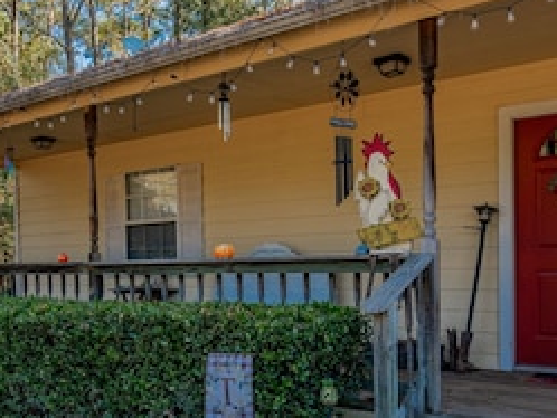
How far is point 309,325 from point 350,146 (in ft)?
8.05

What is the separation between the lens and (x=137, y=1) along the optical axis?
1805 centimetres

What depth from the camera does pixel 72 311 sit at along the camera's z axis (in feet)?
16.3

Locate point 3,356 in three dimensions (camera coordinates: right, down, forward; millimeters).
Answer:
(-2320, 1240, 5349)

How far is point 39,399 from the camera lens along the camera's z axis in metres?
5.08

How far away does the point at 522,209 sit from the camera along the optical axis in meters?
6.13

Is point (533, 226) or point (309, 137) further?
point (309, 137)

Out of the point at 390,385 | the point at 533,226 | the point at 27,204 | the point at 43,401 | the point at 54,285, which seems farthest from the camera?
the point at 27,204

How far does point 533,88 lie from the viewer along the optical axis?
6102mm

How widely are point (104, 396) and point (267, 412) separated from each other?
1421 millimetres

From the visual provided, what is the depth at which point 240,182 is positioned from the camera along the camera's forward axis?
768 centimetres

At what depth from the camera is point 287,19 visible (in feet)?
16.4

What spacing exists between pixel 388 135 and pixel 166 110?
234cm

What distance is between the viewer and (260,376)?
4.10 m

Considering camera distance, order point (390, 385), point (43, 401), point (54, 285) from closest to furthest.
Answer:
point (390, 385) → point (43, 401) → point (54, 285)

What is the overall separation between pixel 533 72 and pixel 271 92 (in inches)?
90.0

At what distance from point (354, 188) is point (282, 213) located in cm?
119

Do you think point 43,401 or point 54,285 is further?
point 54,285

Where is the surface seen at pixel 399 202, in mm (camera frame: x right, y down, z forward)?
(958, -32, 5686)

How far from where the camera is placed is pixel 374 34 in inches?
203

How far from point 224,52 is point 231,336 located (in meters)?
2.41

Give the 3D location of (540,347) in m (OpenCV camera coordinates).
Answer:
(2.20, 1.20, 5.93)

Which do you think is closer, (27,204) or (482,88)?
(482,88)
